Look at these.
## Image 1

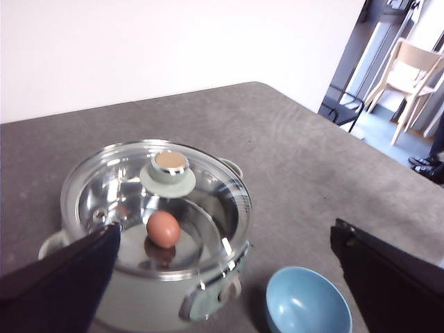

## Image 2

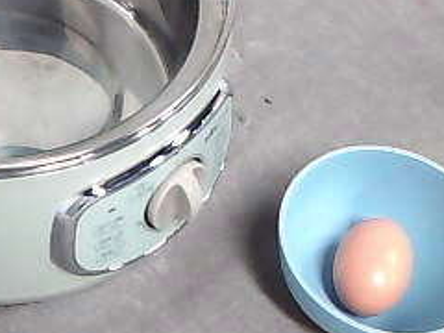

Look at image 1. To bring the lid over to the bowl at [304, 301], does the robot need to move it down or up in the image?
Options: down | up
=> down
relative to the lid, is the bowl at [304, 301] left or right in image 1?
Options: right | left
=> right
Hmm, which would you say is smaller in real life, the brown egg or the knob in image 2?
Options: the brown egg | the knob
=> the knob
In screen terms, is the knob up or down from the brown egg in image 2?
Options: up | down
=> up
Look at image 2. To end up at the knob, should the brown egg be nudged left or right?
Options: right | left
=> left
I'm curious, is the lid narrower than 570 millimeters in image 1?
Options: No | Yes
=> Yes
